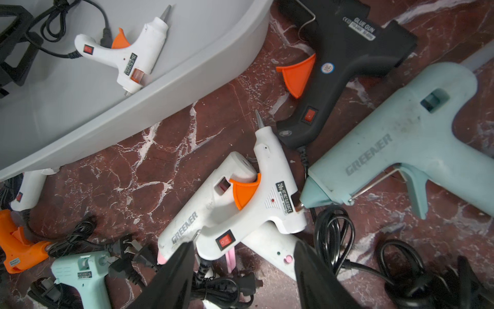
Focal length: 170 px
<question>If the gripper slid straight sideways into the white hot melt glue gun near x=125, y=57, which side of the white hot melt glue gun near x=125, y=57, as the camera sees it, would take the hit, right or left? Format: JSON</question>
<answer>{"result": "right"}</answer>
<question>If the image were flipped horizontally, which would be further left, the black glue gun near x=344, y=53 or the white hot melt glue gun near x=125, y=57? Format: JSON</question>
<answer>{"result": "the black glue gun"}</answer>
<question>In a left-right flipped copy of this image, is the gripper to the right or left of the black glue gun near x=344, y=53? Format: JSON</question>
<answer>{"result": "right"}</answer>
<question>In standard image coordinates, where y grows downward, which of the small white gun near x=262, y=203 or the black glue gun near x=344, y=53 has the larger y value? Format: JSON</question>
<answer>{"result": "the small white gun"}</answer>
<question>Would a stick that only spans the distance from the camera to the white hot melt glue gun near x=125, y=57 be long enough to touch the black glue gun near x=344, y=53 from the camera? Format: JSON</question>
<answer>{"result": "yes"}</answer>
